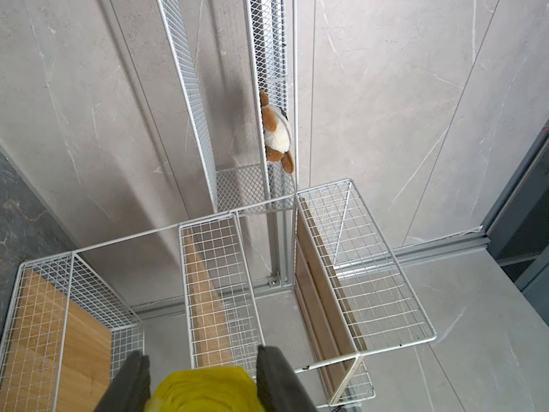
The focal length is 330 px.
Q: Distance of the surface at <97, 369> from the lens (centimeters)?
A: Close to 56.0cm.
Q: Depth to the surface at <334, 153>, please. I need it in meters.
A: 0.640m or so.
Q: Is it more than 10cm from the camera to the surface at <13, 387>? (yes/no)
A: Yes.
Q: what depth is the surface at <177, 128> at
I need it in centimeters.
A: Around 50.4cm.
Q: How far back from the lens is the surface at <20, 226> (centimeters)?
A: About 42.1cm from the camera.
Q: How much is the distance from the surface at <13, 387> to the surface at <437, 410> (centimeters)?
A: Roughly 76.4cm in a straight line.
